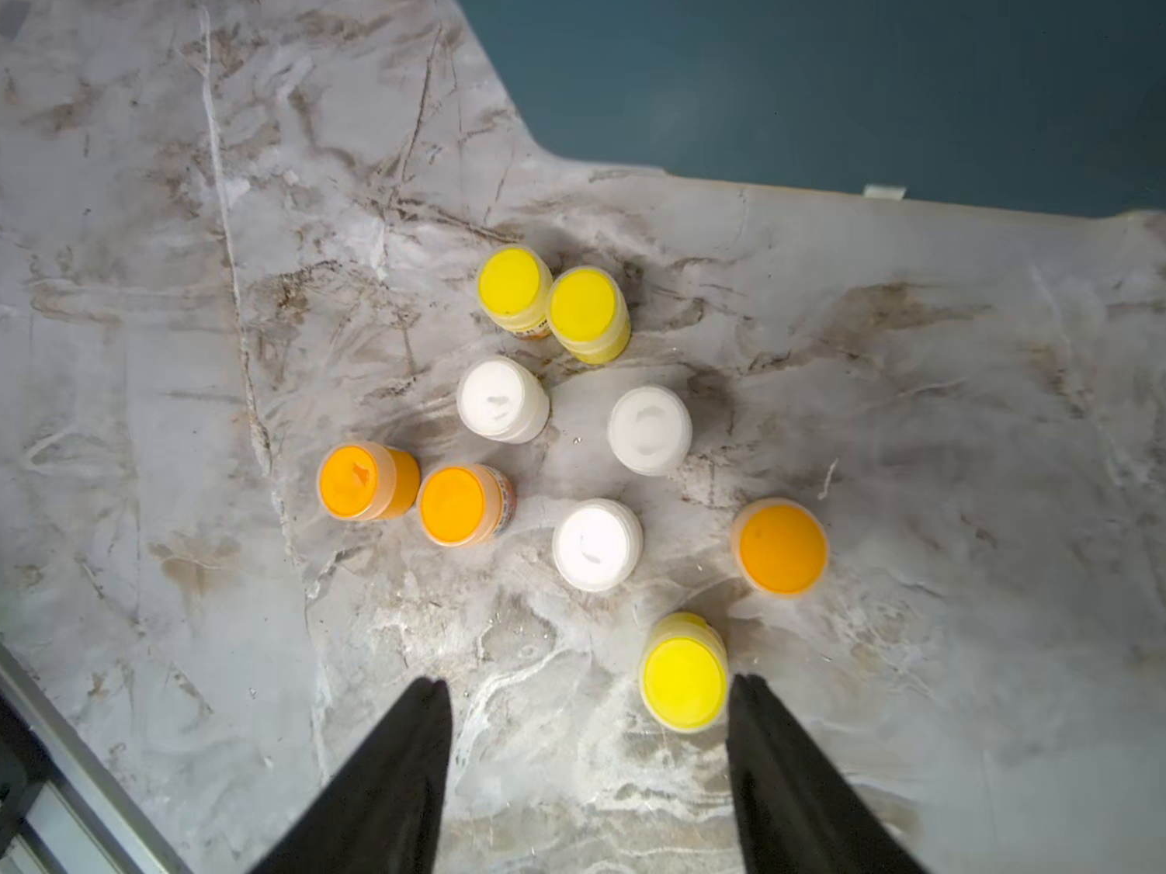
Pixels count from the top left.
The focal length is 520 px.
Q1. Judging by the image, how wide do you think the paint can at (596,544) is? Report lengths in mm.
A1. approx. 32 mm

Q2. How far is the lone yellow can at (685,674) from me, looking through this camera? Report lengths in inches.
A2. approx. 7.5 in

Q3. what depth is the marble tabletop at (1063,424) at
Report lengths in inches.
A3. approx. 8.1 in

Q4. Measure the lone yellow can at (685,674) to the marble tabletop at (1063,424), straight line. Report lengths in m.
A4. approx. 0.176 m

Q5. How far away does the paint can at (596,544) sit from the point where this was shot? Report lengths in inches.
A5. approx. 8.1 in

